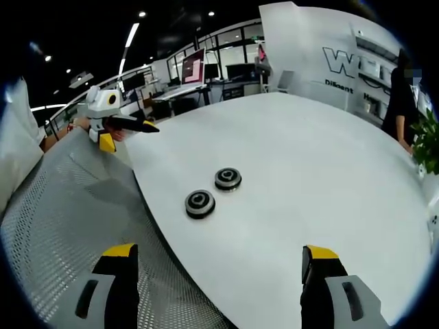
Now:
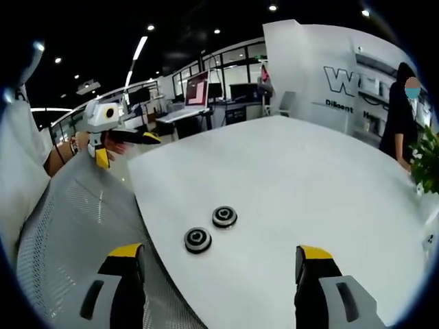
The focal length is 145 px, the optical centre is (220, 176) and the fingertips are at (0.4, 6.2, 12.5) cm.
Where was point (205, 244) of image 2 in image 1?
[208, 207]
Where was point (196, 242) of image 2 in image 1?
[198, 205]
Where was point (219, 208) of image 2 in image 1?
[222, 170]
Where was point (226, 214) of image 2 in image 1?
[229, 175]
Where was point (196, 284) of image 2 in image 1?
[199, 254]
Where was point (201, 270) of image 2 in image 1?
[204, 238]
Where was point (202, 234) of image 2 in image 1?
[204, 196]
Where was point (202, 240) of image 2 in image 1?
[204, 202]
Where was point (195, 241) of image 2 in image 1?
[196, 204]
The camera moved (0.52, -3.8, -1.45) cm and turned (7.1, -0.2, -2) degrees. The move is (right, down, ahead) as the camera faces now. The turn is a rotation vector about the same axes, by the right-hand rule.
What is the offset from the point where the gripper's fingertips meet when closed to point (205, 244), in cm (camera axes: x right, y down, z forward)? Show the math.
Same point in image 1: (208, 207)
Lens distortion: too large to triangulate
Depth by eye ≈ 20.1 cm
Right of the camera ≈ -2.3 cm
Down from the camera ≈ 10.3 cm
Offset = (right, down, depth) - fingertips = (-2.3, 10.3, 20.1) - (0.4, 6.2, 12.5) = (-2.7, 4.1, 7.6) cm
Between the fingers? no
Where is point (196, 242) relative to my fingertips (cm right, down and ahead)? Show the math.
Same point in image 1: (198, 205)
Lens distortion: too large to triangulate
Depth by eye ≈ 20.3 cm
Right of the camera ≈ -3.7 cm
Down from the camera ≈ 10.2 cm
Offset = (right, down, depth) - fingertips = (-3.7, 10.2, 20.3) - (0.4, 6.2, 12.5) = (-4.1, 4.0, 7.8) cm
Between the fingers? no
